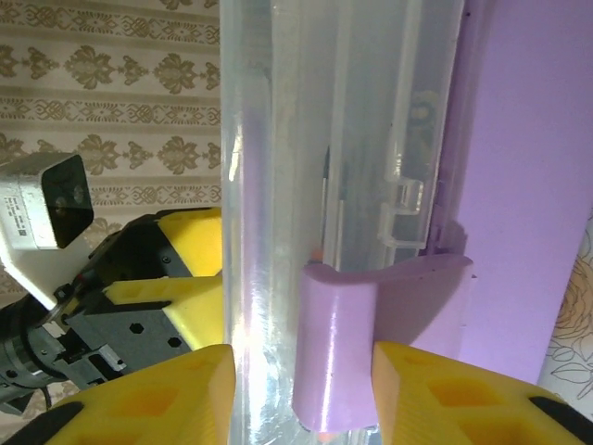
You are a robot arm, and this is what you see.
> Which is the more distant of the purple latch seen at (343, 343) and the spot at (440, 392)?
It's the purple latch seen at (343, 343).
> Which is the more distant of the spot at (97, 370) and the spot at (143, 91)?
It's the spot at (143, 91).
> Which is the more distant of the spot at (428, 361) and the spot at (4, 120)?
It's the spot at (4, 120).
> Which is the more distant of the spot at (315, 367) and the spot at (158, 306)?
It's the spot at (158, 306).
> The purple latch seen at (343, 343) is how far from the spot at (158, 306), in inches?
Somewhere around 3.9 in.
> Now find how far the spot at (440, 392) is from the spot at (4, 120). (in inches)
I get 28.5 in.
